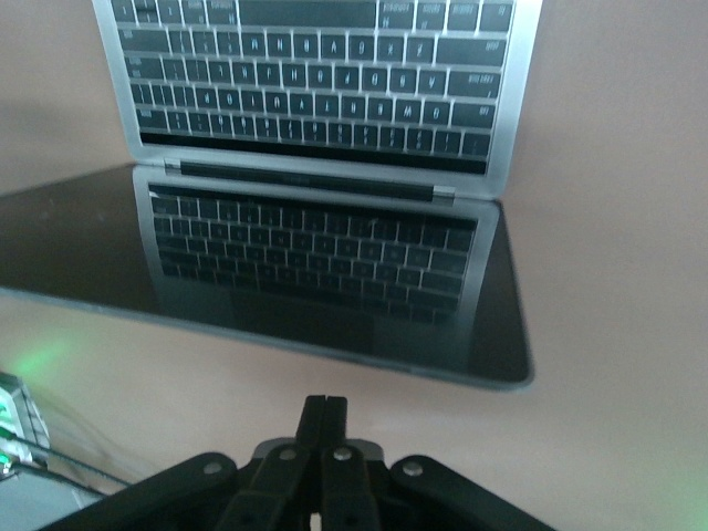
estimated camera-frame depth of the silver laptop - 32.0 cm
